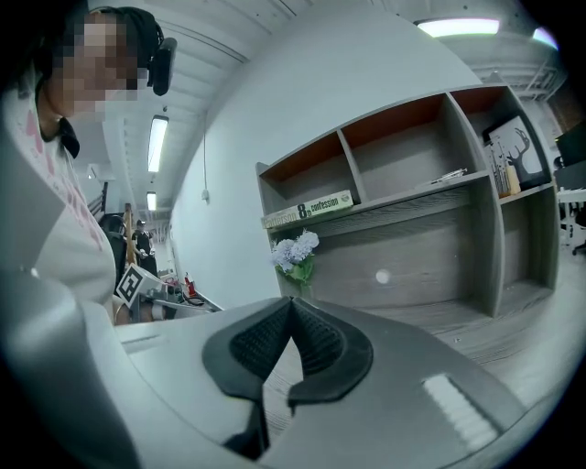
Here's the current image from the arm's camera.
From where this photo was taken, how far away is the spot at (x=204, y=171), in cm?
133.1
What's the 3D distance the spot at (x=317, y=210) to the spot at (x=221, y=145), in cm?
124.3
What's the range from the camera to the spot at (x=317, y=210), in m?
0.321
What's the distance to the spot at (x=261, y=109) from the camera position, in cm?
71.2
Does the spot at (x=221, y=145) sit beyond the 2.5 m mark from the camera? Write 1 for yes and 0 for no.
0
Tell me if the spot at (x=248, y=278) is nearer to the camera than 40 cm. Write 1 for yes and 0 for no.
0
